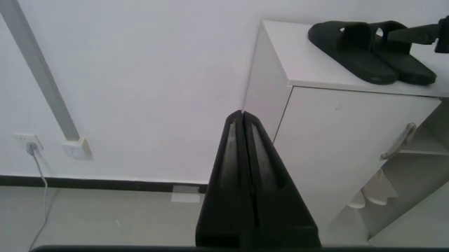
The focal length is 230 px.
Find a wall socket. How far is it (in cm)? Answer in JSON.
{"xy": [22, 138], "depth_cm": 82.9}
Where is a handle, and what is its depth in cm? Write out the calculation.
Pixel: (404, 140)
Edge pixels: (386, 159), (415, 125)
Size in the image = √((415 - 386)² + (159 - 125)²) = 45 px
True size ≈ 9.3 cm
Depth = focal length × true size / size in the image = 230 × 9.3 / 45 = 47.5 cm
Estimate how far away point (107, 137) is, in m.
0.845
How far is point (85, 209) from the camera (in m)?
0.987
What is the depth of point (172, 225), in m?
0.996
